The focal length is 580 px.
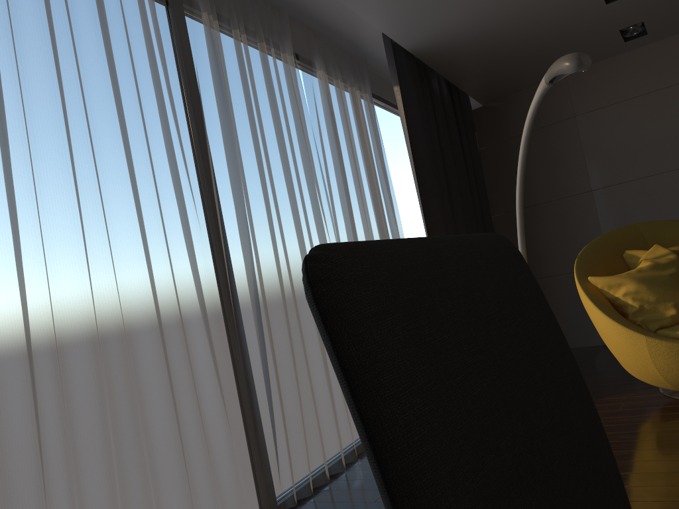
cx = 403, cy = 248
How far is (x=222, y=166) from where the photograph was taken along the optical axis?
275 centimetres

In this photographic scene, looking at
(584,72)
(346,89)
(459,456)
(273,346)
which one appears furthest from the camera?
(584,72)

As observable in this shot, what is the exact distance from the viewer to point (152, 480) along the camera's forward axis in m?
2.07

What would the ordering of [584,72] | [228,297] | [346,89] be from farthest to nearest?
[584,72], [346,89], [228,297]

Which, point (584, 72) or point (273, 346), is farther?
point (584, 72)

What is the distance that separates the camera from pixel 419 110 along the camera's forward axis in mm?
4327

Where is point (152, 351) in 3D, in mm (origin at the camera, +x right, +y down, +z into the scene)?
(-920, 377, 2134)

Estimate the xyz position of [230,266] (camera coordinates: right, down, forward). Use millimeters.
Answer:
(-801, 84, 2696)

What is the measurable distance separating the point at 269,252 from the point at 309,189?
0.61m

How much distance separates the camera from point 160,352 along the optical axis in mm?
2140

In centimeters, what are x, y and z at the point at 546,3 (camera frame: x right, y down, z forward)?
(92, -158, 376)

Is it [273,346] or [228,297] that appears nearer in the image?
[228,297]

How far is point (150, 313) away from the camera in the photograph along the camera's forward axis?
7.03ft

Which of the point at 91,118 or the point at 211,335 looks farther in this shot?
the point at 211,335

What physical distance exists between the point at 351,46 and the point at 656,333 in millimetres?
2840

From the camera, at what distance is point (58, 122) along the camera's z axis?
1.95m

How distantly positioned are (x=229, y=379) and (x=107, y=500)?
2.36ft

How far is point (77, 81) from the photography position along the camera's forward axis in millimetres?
2083

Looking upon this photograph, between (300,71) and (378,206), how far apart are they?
1054mm

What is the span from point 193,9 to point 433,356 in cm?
294

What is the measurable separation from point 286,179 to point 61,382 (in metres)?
1.65

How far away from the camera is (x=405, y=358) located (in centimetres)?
34

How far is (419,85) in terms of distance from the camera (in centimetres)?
450
